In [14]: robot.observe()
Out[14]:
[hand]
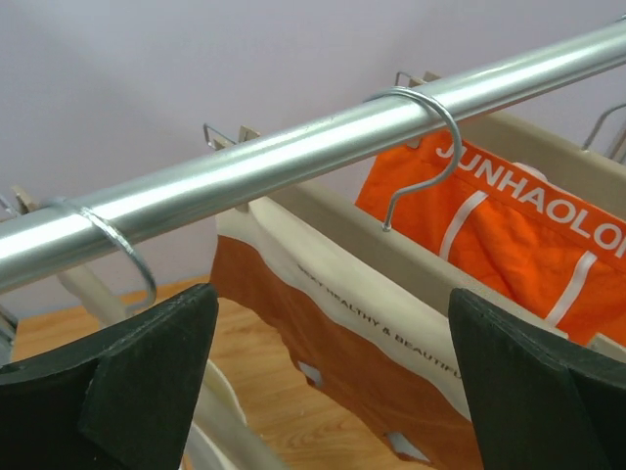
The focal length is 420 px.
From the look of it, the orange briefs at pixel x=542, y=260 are 34.0 cm from the camera.
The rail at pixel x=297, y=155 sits 14.7 cm from the camera.
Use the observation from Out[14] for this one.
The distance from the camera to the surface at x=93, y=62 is 47.4 cm.
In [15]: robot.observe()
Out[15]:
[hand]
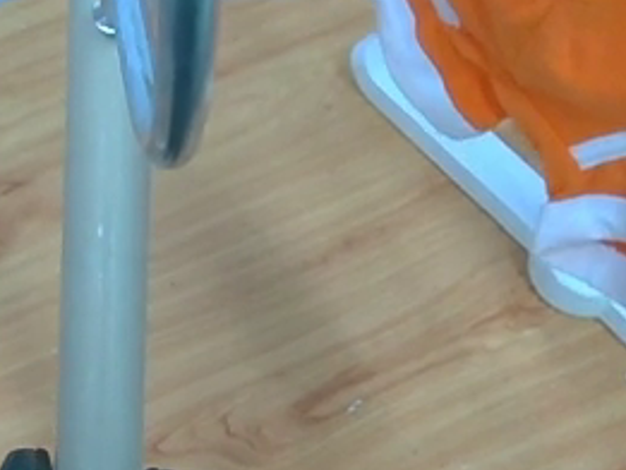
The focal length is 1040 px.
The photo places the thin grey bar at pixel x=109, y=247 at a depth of 11.6 cm.
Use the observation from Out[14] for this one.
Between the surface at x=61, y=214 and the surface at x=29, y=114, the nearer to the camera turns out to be the surface at x=61, y=214.
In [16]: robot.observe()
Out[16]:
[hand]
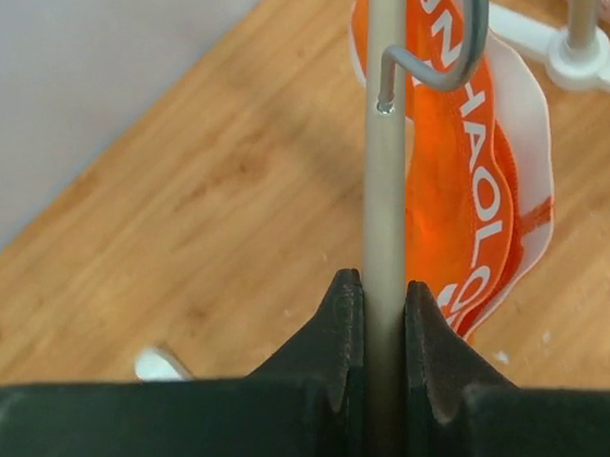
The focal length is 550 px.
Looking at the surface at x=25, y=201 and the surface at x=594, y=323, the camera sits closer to the surface at x=594, y=323.
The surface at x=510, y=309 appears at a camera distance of 45.9 cm.
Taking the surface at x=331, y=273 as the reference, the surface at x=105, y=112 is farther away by 11.4 cm.
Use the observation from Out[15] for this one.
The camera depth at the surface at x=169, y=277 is 60.5 cm.
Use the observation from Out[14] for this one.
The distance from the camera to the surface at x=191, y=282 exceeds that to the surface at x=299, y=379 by 12.9 cm.
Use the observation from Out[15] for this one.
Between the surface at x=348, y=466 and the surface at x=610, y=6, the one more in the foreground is the surface at x=610, y=6.
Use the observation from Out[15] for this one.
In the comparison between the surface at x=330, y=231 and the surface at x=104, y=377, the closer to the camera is the surface at x=104, y=377.
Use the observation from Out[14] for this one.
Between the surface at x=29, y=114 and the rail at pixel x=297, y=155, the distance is 48.6 cm.
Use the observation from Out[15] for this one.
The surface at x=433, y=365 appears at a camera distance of 59.3 cm.
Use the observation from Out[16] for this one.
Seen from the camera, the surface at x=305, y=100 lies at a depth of 59.5 cm.
